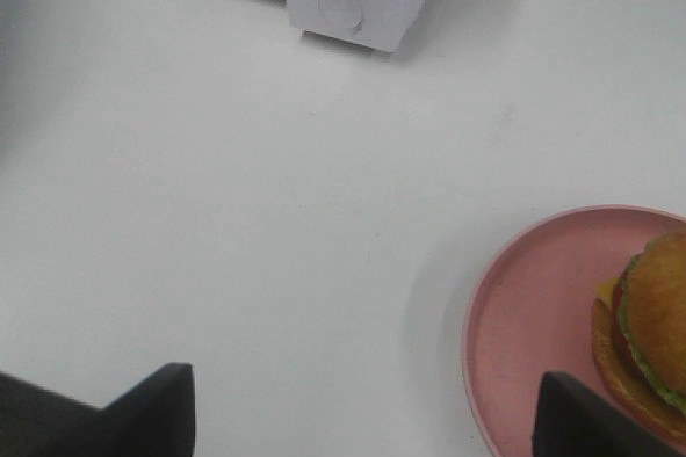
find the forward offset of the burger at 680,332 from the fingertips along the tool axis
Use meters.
0.139 m
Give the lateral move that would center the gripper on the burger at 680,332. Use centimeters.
14.7 cm right
